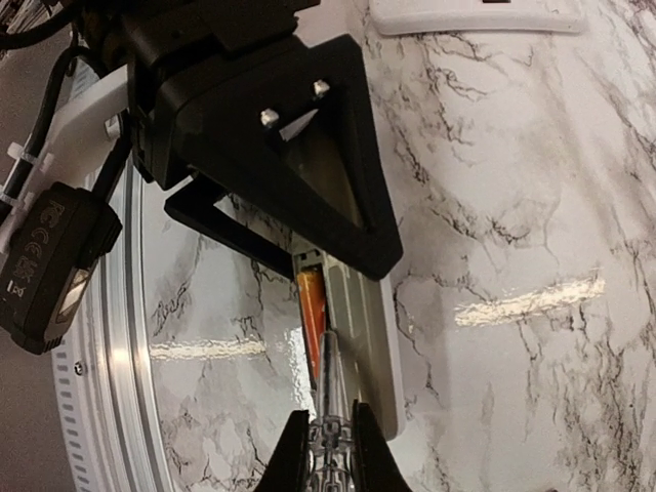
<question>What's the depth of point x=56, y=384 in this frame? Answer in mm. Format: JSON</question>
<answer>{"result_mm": 224}</answer>
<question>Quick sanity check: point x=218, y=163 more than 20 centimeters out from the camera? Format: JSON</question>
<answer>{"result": false}</answer>
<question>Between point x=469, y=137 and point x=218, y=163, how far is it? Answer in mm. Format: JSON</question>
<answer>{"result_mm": 128}</answer>
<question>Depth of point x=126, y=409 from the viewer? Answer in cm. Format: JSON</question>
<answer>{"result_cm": 19.7}</answer>
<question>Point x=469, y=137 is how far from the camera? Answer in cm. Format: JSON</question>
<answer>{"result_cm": 16.1}</answer>
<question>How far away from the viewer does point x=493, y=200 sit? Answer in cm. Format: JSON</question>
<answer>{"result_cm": 15.3}</answer>
